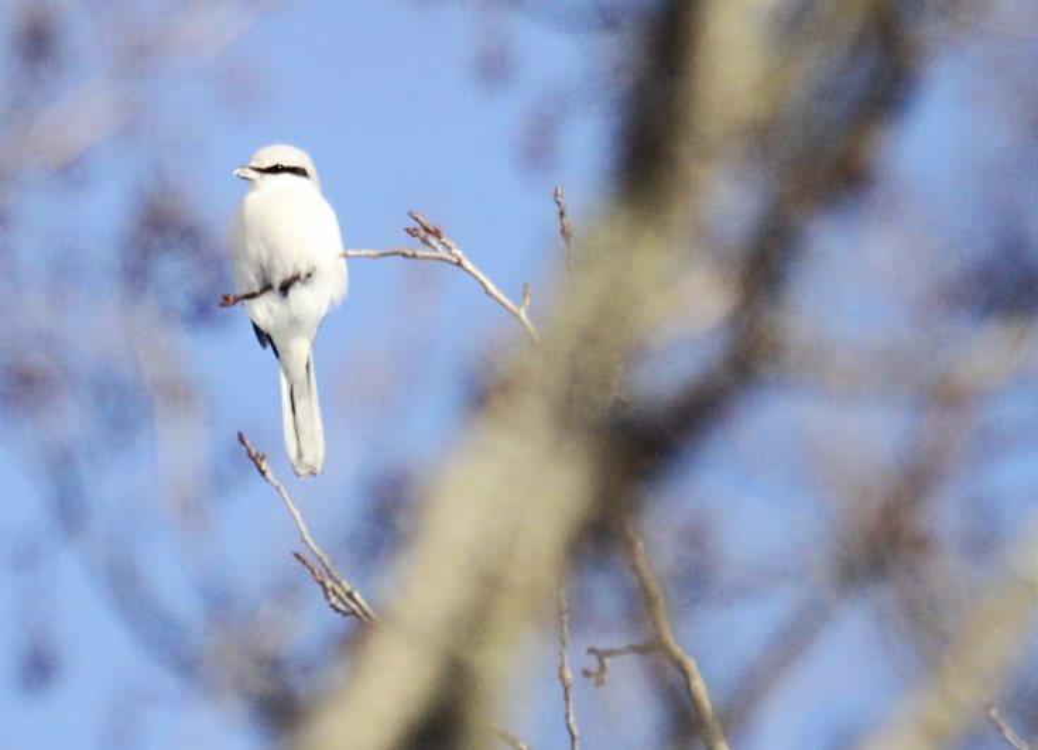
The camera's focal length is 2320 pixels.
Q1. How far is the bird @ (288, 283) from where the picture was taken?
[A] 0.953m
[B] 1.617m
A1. [B] 1.617m

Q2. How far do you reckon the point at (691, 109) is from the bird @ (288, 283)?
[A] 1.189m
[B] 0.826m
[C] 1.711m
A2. [B] 0.826m

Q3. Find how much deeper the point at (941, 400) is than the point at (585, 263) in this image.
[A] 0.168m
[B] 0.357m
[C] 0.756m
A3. [A] 0.168m

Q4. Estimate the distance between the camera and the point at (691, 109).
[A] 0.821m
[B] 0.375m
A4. [A] 0.821m

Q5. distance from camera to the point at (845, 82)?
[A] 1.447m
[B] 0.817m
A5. [B] 0.817m

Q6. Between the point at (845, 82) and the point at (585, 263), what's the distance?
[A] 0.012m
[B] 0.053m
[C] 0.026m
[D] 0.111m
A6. [D] 0.111m

